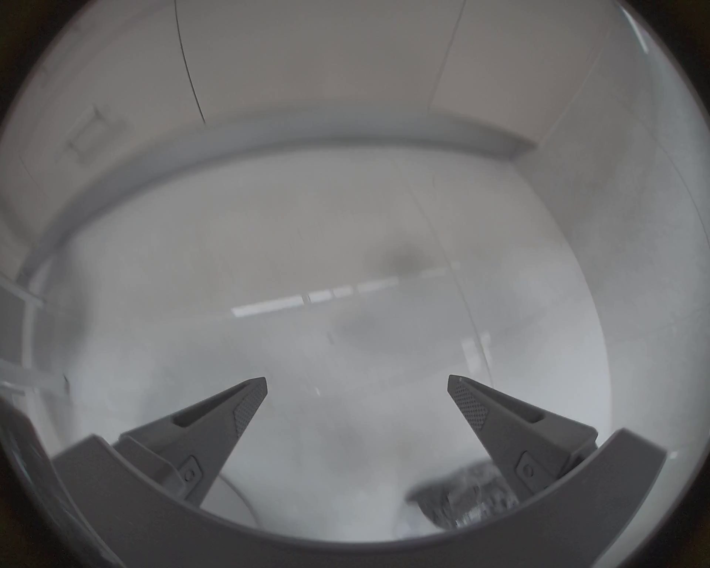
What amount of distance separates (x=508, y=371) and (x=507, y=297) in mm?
117

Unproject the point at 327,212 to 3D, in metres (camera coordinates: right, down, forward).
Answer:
(-0.041, -0.106, 0.272)

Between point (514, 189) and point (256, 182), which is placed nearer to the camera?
point (256, 182)

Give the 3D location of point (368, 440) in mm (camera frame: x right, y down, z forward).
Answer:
(14, 170, 172)

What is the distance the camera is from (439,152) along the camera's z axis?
1.306 feet

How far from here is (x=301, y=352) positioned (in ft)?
0.65

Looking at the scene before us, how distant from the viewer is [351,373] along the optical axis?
0.642 ft

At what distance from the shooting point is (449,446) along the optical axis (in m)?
0.17

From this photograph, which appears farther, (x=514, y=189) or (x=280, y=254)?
(x=514, y=189)

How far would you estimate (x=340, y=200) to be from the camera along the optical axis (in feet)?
0.94

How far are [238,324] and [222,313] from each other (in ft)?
0.09

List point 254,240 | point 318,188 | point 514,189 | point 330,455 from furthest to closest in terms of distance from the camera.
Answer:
point 514,189 > point 318,188 > point 254,240 > point 330,455

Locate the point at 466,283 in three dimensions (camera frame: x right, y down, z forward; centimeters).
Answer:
(16.4, -0.1, 25.8)

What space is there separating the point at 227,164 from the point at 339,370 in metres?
0.42

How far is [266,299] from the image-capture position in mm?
213

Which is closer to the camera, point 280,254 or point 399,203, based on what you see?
point 280,254

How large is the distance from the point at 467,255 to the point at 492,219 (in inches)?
5.52

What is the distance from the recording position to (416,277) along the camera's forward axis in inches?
9.84

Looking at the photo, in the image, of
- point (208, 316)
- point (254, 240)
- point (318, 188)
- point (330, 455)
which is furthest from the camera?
point (318, 188)

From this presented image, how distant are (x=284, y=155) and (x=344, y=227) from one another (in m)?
0.22

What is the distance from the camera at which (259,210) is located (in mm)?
260

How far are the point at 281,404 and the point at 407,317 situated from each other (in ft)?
0.57

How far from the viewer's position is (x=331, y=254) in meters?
0.25
